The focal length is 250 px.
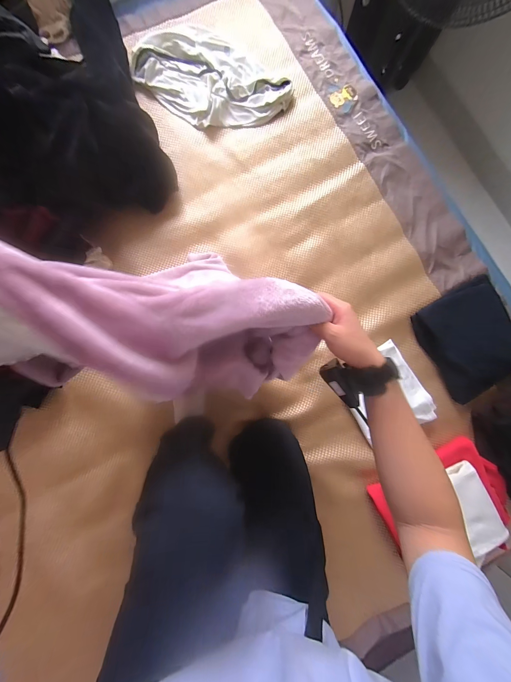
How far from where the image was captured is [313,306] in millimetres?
288

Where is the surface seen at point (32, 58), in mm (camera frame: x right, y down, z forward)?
(-496, -628, 559)

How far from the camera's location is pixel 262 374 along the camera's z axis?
437mm

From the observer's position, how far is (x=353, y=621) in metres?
0.531

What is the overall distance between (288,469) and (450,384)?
0.447 meters

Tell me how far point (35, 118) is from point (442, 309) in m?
0.916

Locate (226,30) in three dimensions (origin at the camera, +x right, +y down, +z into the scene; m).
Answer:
(-0.077, -0.840, 0.682)

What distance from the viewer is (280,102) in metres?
0.657

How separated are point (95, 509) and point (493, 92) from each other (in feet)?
7.309

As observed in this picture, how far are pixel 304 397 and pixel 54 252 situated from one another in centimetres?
66.8

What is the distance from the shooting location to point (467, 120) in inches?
51.40

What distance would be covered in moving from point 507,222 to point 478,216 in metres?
0.142

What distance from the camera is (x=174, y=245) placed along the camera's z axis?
642 mm

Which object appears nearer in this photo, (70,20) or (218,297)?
(218,297)

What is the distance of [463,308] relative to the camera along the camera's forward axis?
592 millimetres

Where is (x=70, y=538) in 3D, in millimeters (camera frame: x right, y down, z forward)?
(-417, 446, 569)

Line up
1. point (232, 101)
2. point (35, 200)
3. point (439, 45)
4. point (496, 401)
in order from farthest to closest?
point (439, 45) → point (232, 101) → point (496, 401) → point (35, 200)

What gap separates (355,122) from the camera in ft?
2.195

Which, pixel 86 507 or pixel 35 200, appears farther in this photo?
pixel 86 507

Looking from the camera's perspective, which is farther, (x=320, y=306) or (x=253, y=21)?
(x=253, y=21)

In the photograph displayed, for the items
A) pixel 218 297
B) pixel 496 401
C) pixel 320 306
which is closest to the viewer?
pixel 218 297

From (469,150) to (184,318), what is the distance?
1910 millimetres

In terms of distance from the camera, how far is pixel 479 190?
1337 millimetres
